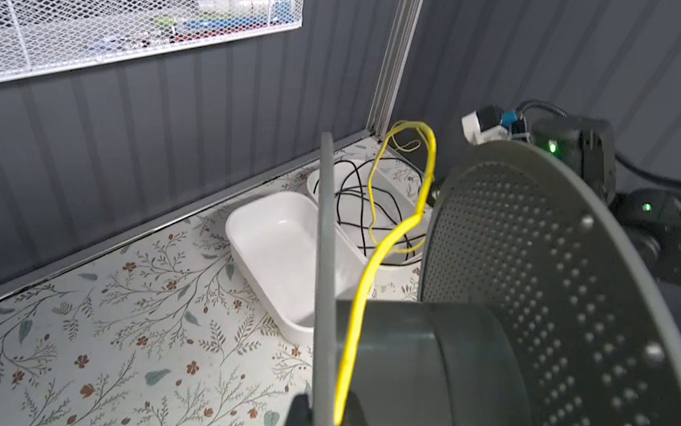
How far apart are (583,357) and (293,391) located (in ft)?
1.714

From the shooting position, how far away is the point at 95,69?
1.699ft

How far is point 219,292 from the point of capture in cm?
64.9

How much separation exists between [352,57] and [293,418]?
0.847 m

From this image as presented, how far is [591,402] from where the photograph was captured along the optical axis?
9.9 centimetres

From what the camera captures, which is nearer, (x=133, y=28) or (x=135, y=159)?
(x=133, y=28)

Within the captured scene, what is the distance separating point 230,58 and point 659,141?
0.681m

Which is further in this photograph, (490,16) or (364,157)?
(364,157)

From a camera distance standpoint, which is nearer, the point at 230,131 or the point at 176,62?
the point at 176,62

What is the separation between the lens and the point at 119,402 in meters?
0.522

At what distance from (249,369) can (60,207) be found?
14.22 inches

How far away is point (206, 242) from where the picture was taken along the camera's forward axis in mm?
707

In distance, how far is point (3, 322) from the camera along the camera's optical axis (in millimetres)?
552

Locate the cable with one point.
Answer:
(360, 297)

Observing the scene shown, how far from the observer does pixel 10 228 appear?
569mm

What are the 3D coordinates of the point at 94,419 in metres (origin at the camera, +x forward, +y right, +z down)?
(0.503, -0.299, 0.231)

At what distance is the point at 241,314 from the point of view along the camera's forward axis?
2.077ft

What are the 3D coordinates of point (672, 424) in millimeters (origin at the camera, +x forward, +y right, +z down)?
(78, 58, 35)
